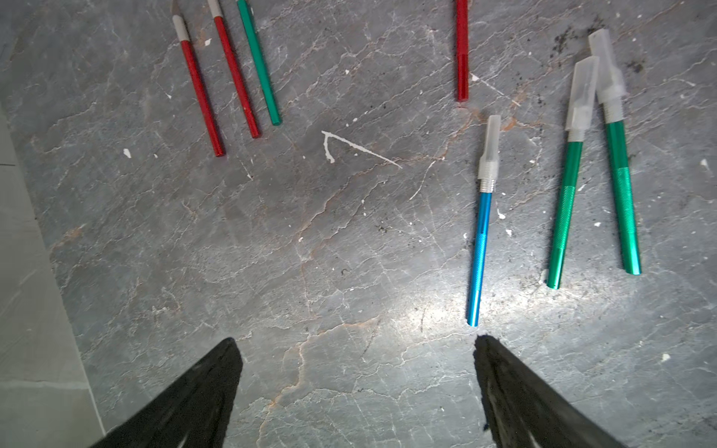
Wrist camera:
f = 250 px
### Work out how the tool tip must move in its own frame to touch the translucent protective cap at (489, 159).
3.5 inches right, 1.6 inches up, 4.2 inches forward.

